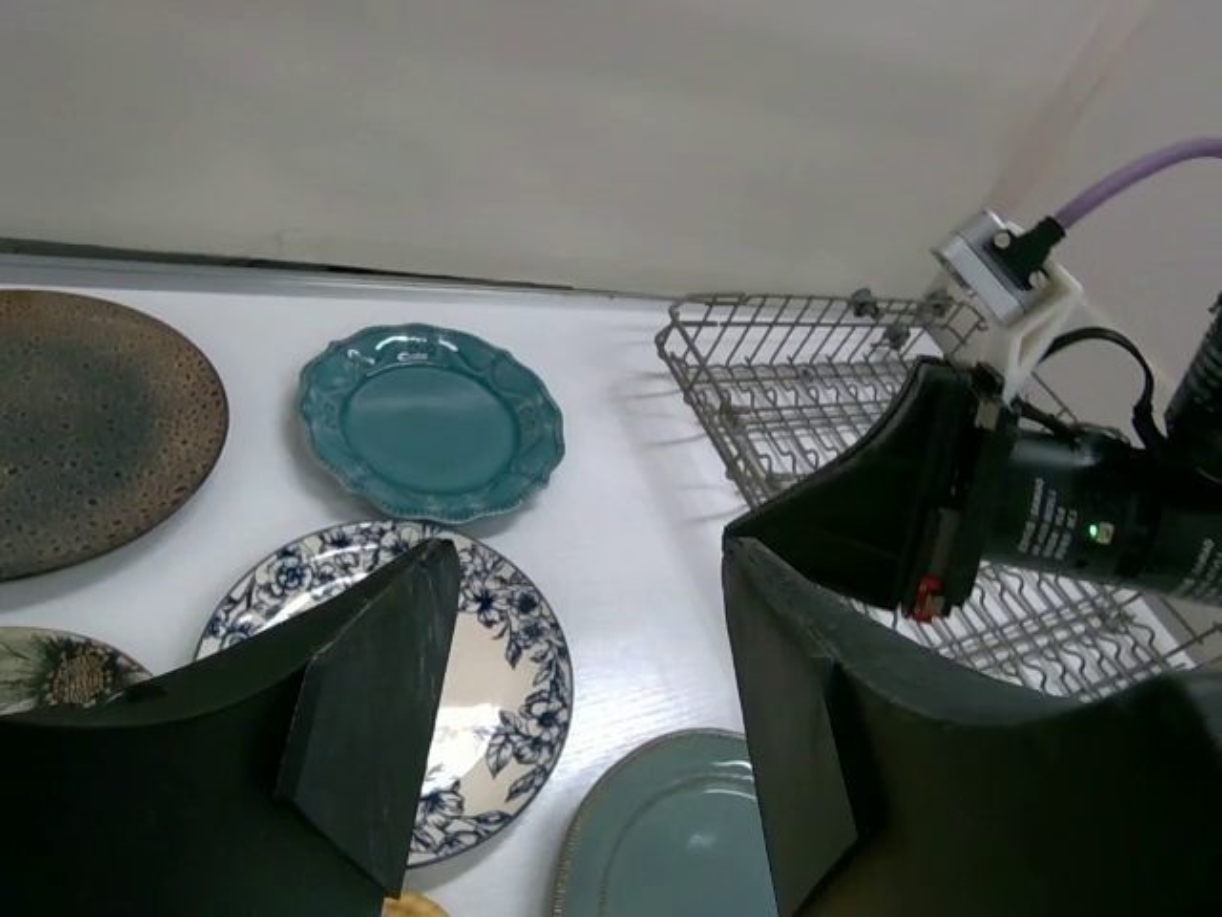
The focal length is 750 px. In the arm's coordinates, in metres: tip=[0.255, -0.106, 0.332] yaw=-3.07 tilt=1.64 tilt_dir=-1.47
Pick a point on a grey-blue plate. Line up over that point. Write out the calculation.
Grey-blue plate: at (663, 841)
Spot straight below the gripper: below the picture
Error right in the picture ≈ 0.138 m
Error up in the picture ≈ 0.049 m
Picture right, in the arm's axes = (cos(yaw), sin(yaw)) = (cos(-3.07), sin(-3.07)) = (-0.997, -0.072)
Picture up, in the arm's axes = (-sin(yaw), cos(yaw)) = (0.072, -0.997)
Move = error right × picture right + error up × picture up = 0.138 × (-0.997, -0.072) + 0.049 × (0.072, -0.997) = (-0.134, -0.059) m
Goal = tip + move = (0.255, -0.106) + (-0.134, -0.059) = (0.121, -0.165) m
Distance to move = √((-0.134)² + (-0.059)²) = 0.146 m
Lined up to begin with (within 0.02 m)? 0.146 ≥ 0.02, so no
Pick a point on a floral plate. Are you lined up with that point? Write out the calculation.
Floral plate: at (506, 696)
Spot straight below the gripper: below the picture
Error right in the picture ≈ 0.036 m
Error up in the picture ≈ 0.125 m
Picture right, in the arm's axes = (cos(yaw), sin(yaw)) = (cos(-3.07), sin(-3.07)) = (-0.997, -0.072)
Picture up, in the arm's axes = (-sin(yaw), cos(yaw)) = (0.072, -0.997)
Move = error right × picture right + error up × picture up = 0.036 × (-0.997, -0.072) + 0.125 × (0.072, -0.997) = (-0.027, -0.127) m
Goal = tip + move = (0.255, -0.106) + (-0.027, -0.127) = (0.228, -0.233) m
Distance to move = √((-0.027)² + (-0.127)²) = 0.130 m
Lined up (within 0.02 m)? 0.130 ≥ 0.02, so no
